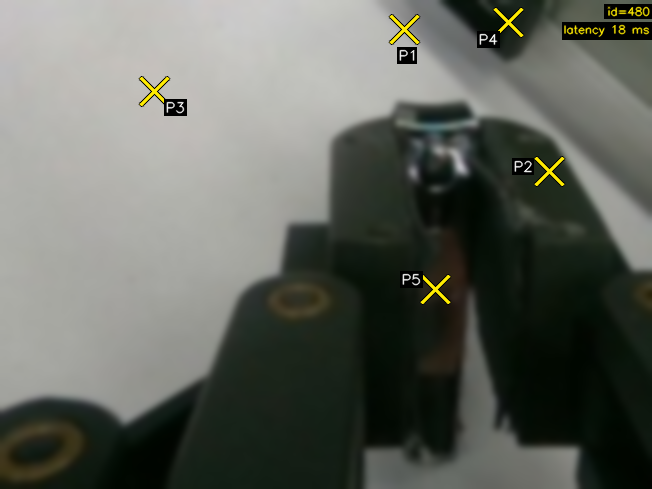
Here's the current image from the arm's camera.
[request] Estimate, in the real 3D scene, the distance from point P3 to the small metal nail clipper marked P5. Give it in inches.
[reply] 2.8 in
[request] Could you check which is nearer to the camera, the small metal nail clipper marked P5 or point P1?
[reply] the small metal nail clipper marked P5
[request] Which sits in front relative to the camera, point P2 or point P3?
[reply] point P2
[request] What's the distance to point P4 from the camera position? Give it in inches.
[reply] 4.5 in
